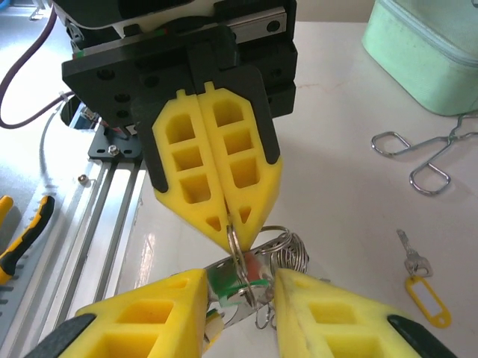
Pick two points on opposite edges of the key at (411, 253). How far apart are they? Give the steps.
Physical size ≈ 5.2 cm
Edges: (399, 229), (423, 276)
Apparent size = sqrt((423 - 399)^2 + (276 - 229)^2) = 53 px
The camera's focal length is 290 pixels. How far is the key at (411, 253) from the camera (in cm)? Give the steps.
Depth = focal length * physical size / apparent size = 290 * 5.2 / 53 = 28.5 cm
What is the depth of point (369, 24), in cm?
48.7
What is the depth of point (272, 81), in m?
0.153
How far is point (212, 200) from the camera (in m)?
0.108
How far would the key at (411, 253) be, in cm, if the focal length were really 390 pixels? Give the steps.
Depth = focal length * physical size / apparent size = 390 * 5.2 / 53 = 38.3 cm
